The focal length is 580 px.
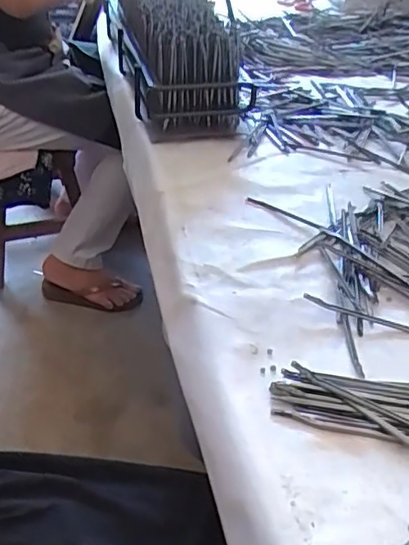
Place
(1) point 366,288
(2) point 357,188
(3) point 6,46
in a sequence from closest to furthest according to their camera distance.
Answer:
(1) point 366,288 → (2) point 357,188 → (3) point 6,46

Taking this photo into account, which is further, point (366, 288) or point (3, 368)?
point (3, 368)

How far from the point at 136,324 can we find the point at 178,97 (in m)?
0.583

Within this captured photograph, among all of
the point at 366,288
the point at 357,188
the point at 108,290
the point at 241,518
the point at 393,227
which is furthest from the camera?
the point at 108,290

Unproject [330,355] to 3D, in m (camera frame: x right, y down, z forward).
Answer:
(0.109, 0.071, 0.507)

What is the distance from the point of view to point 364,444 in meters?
0.427

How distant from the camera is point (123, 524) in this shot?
457 millimetres

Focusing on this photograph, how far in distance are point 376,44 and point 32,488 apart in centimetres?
107.6

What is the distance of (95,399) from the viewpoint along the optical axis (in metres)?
1.113

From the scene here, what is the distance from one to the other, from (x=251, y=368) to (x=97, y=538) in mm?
174

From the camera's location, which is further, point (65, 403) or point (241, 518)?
point (65, 403)

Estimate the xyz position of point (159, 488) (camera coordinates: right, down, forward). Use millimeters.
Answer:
(-39, 187, 511)

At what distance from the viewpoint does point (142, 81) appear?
2.581 feet

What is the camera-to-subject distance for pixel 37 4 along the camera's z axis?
0.822m

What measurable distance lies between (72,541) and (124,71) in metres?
0.768

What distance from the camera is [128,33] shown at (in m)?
0.909

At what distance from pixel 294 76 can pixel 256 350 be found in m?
0.624

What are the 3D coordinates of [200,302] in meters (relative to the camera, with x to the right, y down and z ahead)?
(-0.003, 0.028, 0.545)

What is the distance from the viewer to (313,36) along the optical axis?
110.2 cm

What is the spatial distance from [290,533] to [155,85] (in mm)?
573

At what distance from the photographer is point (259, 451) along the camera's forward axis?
0.418m

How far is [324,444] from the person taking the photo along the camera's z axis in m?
0.427

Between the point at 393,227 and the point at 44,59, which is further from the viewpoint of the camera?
the point at 44,59
